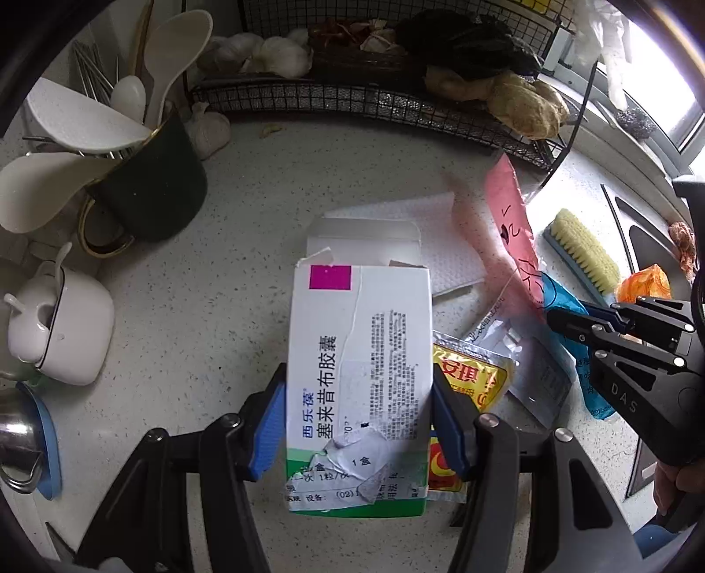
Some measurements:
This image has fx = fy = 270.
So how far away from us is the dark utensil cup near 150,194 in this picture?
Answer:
13.5 cm
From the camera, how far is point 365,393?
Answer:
9.4 cm
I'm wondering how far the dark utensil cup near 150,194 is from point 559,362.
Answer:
31.9 cm
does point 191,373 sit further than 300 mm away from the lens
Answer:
No
